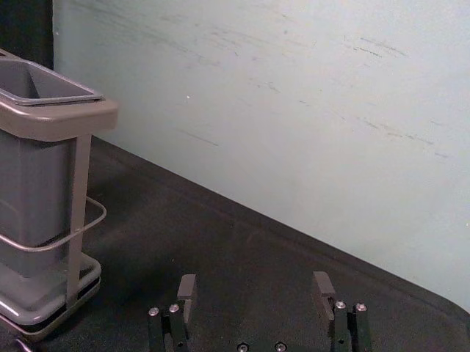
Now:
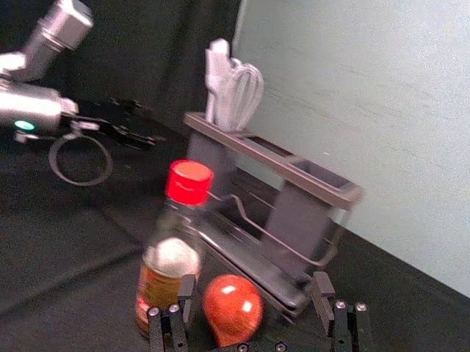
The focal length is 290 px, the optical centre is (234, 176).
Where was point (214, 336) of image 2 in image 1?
out of view
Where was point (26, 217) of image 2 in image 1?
out of view
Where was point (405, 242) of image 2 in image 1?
[276, 189]
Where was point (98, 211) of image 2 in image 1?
out of view
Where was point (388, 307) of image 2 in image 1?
[222, 279]
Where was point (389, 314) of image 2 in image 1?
[222, 288]
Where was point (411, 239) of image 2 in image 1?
[281, 186]
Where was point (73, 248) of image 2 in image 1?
out of view
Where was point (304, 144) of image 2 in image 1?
[160, 87]
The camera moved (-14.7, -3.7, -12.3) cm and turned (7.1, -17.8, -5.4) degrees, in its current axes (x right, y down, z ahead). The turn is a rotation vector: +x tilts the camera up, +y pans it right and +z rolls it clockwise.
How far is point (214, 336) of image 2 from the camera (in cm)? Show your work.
In image 1: out of view, so can't triangulate
Depth by eye ~ 29.6 cm
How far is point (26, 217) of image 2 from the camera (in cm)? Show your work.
In image 1: out of view, so can't triangulate
Depth by eye ~ 36.7 cm
